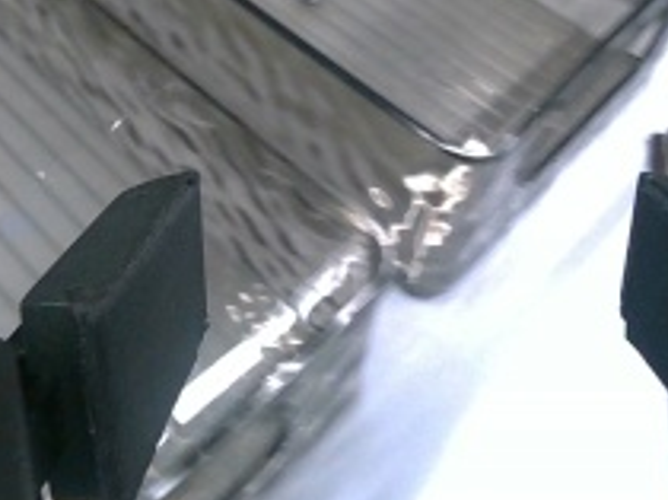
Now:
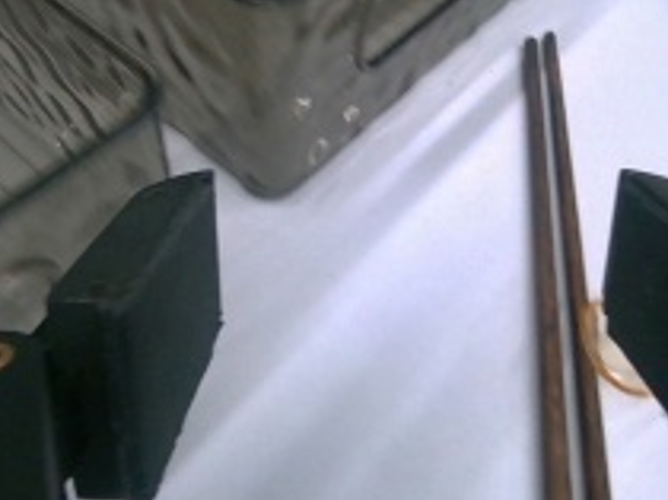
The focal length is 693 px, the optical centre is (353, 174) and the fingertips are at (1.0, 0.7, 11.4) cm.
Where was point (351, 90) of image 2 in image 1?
[509, 202]
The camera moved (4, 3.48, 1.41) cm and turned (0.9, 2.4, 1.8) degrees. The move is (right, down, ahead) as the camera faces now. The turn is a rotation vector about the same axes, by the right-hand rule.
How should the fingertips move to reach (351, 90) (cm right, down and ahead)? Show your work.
Same point in image 1: (509, 202)
Lens distortion: small
Without the rotation = (509, 202) rotated by (-0.9, -2.4, -1.8) degrees = (480, 208)
Shift in x = 480 - 351 = 129 px
Pixels from centre = 480 - 353 = 127 px
Depth = (focal length * move right - pixels from centre * move ahead) / shift = (693 * 4 - 127 * 1.41) / 129 = (2772 - 179.07) / 129 = 2592.93 / 129 = 20.1 cm
Right of the camera = (x - centre x) * depth / focal length = (351 - 353) * 20.1 / 693 = -0.1 cm
Down from the camera = (y - centre y) * depth / focal length = (90 - 174) * 20.1 / 693 = -2.4 cm
From the fingertips = (right, down, depth) - fingertips = (-0.1, -2.4, 20.1) - (1.0, 0.7, 11.4) = (-1.1, -3.1, 8.7) cm
Between the fingers? no
